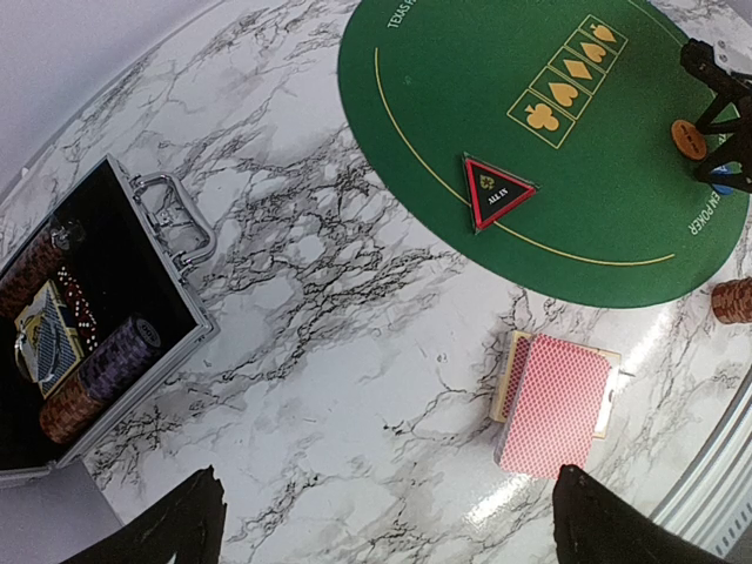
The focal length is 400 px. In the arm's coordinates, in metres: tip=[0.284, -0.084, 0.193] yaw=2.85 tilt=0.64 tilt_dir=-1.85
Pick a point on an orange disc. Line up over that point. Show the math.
Orange disc: pixel (690, 143)
Going straight down, the gripper lands at: (390, 417)
Offset right in the picture ≈ 0.322 m
Offset up in the picture ≈ 0.244 m
Picture right, in the arm's axes = (cos(yaw), sin(yaw)) = (cos(2.85), sin(2.85)) = (-0.958, 0.287)
Picture up, in the arm's axes = (-sin(yaw), cos(yaw)) = (-0.287, -0.958)
Move = offset right × picture right + offset up × picture up = 0.322 × (-0.958, 0.287) + 0.244 × (-0.287, -0.958) = (-0.379, -0.141) m
Target = tip + move = (0.284, -0.084) + (-0.379, -0.141) = (-0.095, -0.225) m
Length of the move = √((-0.379)² + (-0.141)²) = 0.404 m
Lined up already (within 0.02 m)? 0.404 ≥ 0.02, so no
